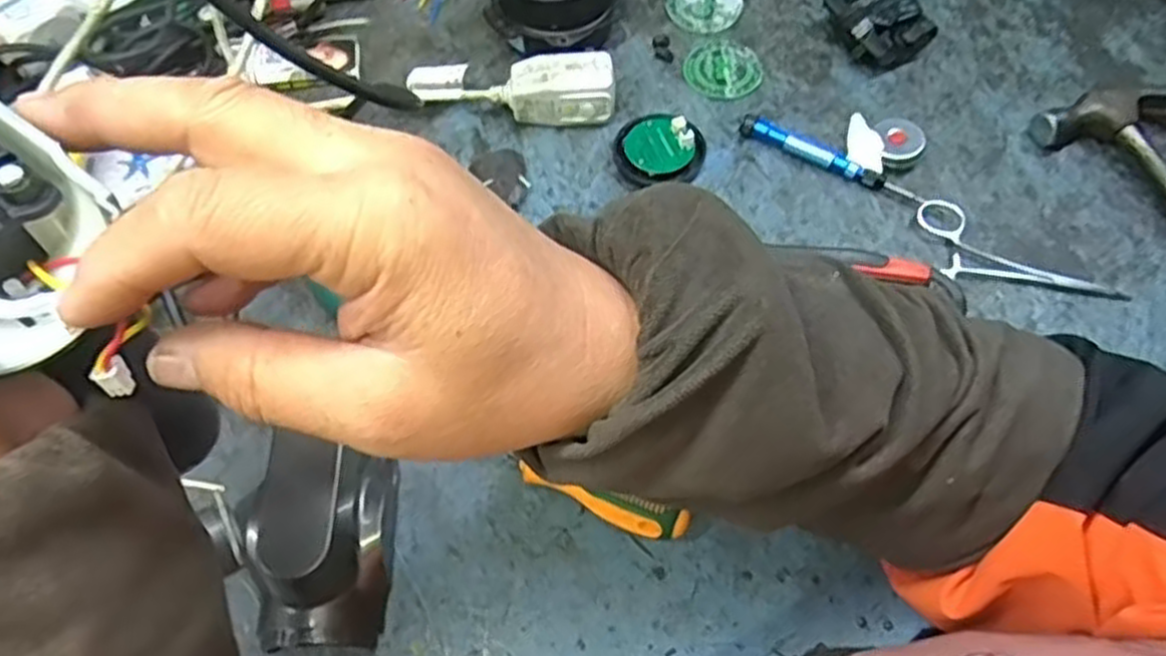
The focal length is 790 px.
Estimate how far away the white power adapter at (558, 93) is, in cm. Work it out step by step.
Edge pixels: (500, 93), (616, 88)
Physical size ≈ 7.6 cm
Size in pixels = √((616 − 500)² + (93 − 88)²) = 116 px
Depth = focal length × physical size / size in pixels = 790 × 7.6 / 116 = 51.8 cm
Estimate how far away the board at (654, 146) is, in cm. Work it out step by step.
Edge pixels: (621, 146), (696, 146)
Physical size ≈ 4.7 cm
Size in pixels = 696 − 621 = 75 px
Depth = focal length × physical size / size in pixels = 790 × 4.7 / 75 = 49.5 cm
